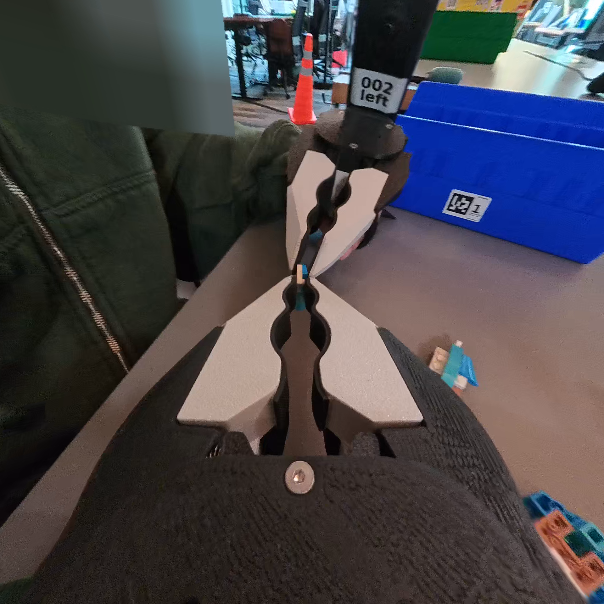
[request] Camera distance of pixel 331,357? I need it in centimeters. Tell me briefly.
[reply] Estimated at 8.3 cm.
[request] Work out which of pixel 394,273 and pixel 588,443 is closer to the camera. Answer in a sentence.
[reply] Pixel 588,443 is nearer the lens.
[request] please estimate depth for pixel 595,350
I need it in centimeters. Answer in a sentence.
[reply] It's roughly 20.1 cm from the lens.
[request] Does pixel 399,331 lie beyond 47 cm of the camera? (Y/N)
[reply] N
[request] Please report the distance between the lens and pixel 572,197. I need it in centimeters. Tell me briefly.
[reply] 23.5 cm or so.
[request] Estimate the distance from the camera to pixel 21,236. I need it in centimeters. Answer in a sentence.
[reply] I'd say 17.5 cm.
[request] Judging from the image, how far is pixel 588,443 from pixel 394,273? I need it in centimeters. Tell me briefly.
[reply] About 17.6 cm.
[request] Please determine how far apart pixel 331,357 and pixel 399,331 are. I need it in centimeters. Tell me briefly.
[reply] Somewhere around 14.8 cm.
